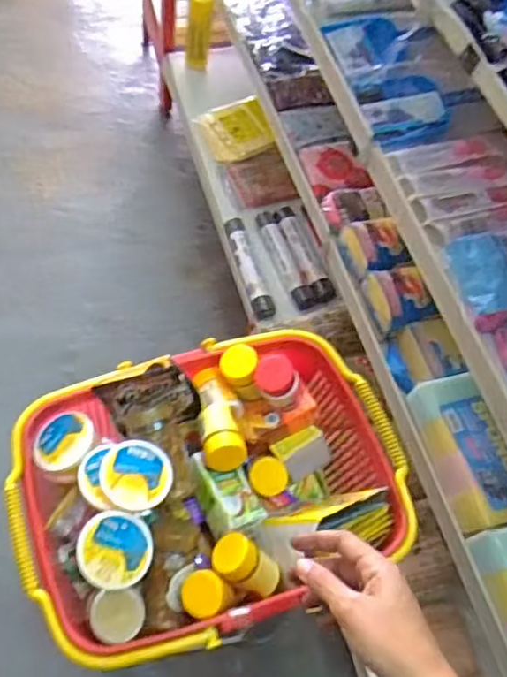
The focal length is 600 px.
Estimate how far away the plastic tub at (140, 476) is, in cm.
62.5
